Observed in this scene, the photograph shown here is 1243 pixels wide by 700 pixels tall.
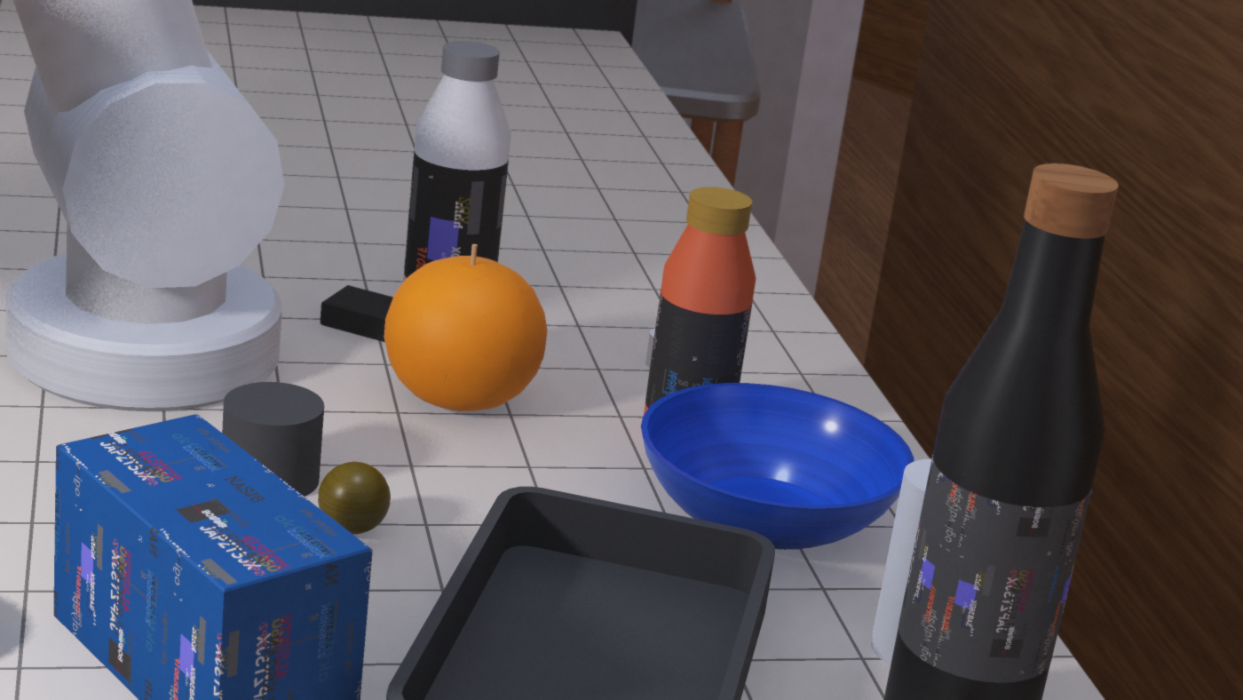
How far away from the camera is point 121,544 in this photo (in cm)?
77.3

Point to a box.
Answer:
(204, 570)

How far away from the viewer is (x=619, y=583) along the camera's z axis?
2.961ft

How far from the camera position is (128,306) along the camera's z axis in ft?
3.303

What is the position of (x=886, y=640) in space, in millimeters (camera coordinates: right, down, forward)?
(110, 120, 872)

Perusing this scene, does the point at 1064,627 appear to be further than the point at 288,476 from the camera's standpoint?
Yes

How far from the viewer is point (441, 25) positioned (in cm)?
168.8

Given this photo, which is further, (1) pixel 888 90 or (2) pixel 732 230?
(1) pixel 888 90

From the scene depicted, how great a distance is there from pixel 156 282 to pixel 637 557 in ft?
0.868

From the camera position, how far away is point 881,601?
2.870 ft

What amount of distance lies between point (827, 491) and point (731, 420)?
0.058 m

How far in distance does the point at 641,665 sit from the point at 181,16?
370mm

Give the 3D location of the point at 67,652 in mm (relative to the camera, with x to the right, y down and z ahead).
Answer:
(-213, 116, 810)

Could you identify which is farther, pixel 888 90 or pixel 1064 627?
pixel 888 90

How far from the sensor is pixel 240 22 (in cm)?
162.6

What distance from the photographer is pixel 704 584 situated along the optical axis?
0.910 metres

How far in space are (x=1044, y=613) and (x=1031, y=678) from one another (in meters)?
0.029

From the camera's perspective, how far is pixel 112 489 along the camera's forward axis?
77.3cm
